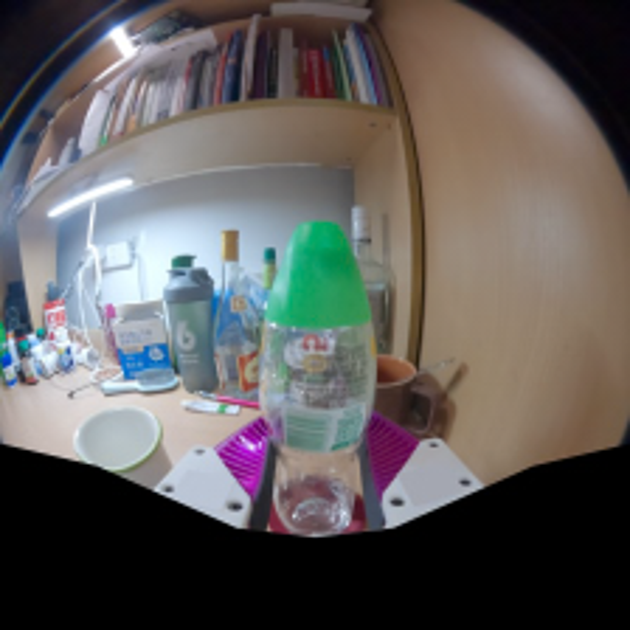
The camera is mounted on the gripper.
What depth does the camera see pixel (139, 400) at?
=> 0.334m
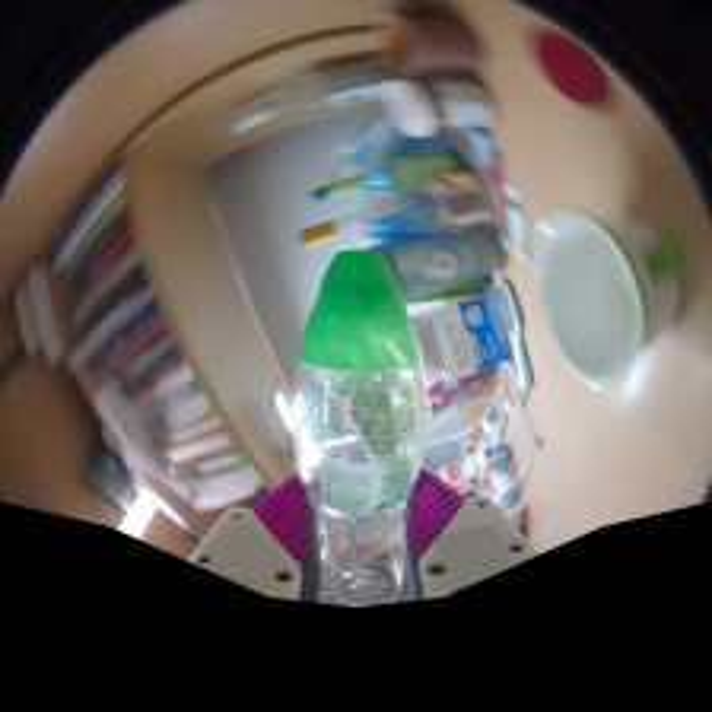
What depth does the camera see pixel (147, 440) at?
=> 0.436m
